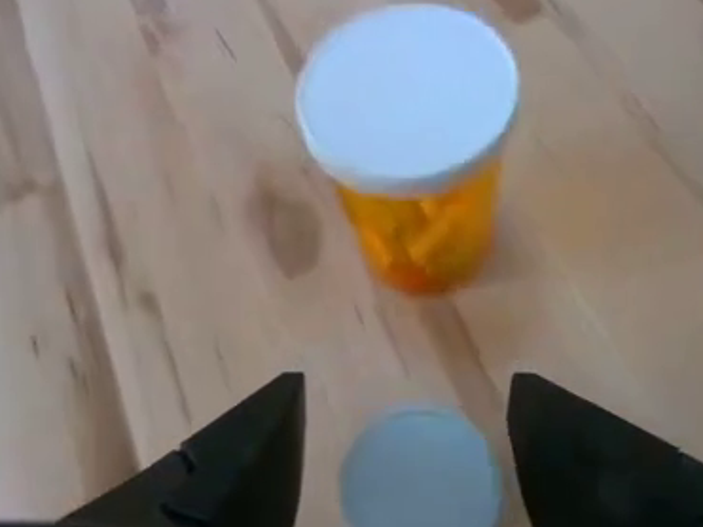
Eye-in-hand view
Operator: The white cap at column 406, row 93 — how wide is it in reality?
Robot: approx. 4.4 centimetres
